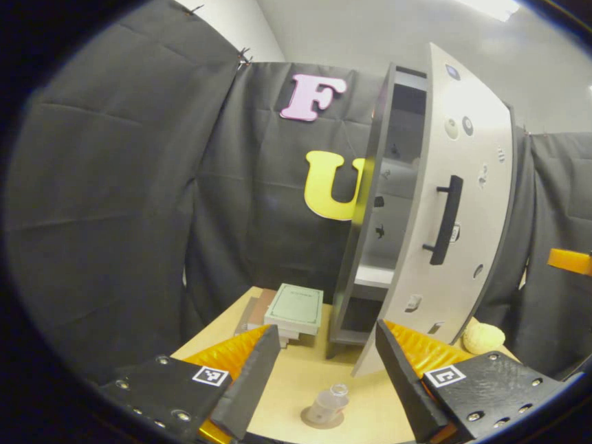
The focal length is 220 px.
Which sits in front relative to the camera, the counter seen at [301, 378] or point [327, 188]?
counter seen at [301, 378]
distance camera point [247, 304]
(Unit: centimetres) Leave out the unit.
79.8
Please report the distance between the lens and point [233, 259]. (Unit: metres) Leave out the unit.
1.008
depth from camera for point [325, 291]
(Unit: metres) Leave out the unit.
0.961
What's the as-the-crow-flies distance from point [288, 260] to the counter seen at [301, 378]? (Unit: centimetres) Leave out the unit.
58.4
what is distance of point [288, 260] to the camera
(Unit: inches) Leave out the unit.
38.3
